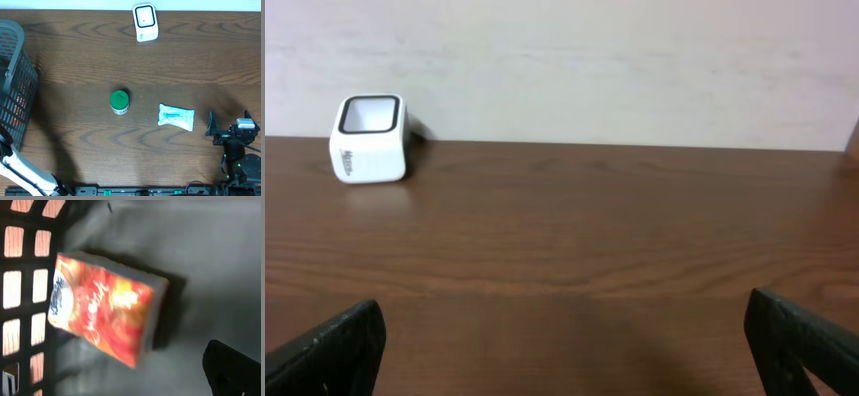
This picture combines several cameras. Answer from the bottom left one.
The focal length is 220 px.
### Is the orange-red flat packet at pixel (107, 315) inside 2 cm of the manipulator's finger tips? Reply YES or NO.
NO.

